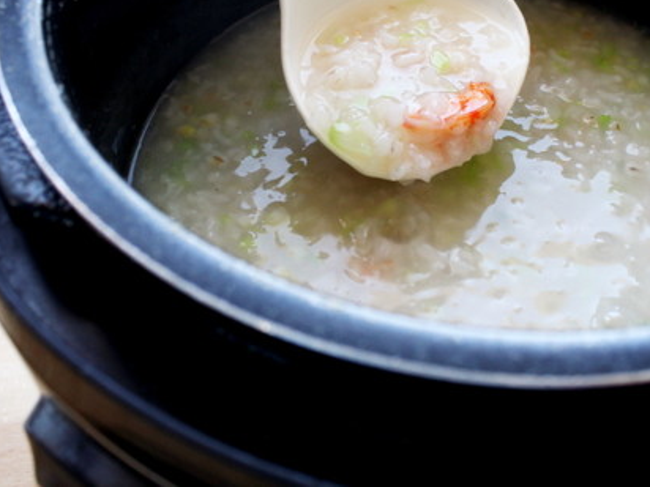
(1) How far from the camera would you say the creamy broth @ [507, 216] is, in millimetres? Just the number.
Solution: 475
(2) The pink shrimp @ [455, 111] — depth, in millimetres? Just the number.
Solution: 461
